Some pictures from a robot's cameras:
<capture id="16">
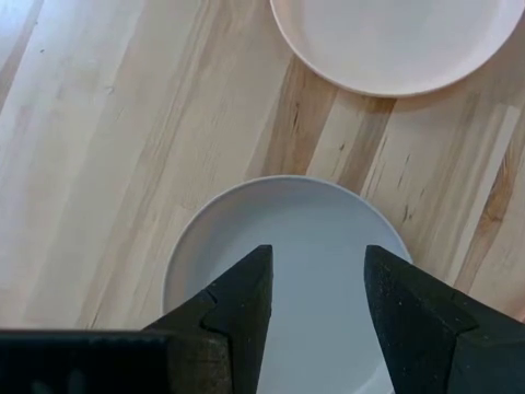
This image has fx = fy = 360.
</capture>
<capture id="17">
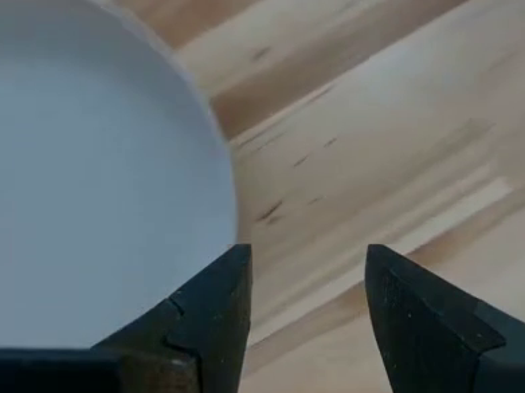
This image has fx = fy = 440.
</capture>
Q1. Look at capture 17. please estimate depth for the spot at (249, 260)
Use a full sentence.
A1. From the lens, the spot at (249, 260) is about 98 mm away.

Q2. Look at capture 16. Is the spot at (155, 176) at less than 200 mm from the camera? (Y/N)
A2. N.

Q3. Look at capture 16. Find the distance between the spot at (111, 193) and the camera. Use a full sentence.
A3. Looking through the camera, the spot at (111, 193) is about 303 mm away.

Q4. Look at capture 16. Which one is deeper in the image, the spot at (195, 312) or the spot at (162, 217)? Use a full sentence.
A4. Of the spot at (162, 217) and the spot at (195, 312), the more remote from the camera is the spot at (162, 217).

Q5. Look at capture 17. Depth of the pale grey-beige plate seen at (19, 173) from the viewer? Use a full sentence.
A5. From the lens, the pale grey-beige plate seen at (19, 173) is about 190 mm away.

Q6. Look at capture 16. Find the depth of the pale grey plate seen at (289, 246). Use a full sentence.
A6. The depth of the pale grey plate seen at (289, 246) is 272 mm.

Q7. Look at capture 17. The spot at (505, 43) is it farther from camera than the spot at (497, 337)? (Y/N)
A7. Y.

